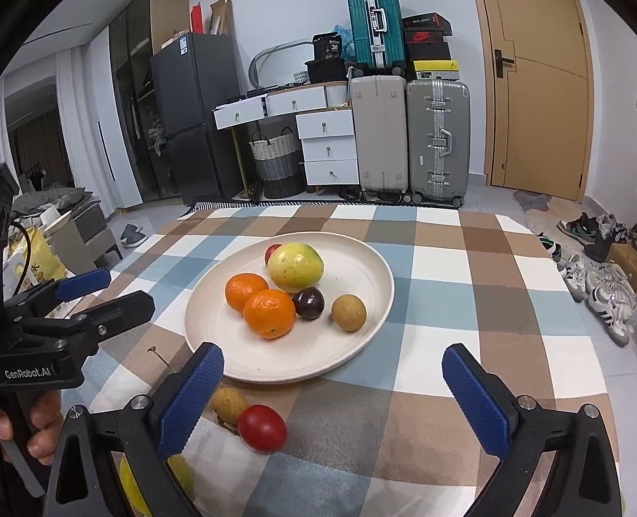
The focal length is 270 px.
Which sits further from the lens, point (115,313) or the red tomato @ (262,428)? red tomato @ (262,428)
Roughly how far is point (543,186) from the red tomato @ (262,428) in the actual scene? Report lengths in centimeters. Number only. 244.3
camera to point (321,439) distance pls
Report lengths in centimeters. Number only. 15.1
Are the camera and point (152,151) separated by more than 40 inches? Yes
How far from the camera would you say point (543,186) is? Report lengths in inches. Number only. 61.0
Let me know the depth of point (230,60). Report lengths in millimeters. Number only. 1769
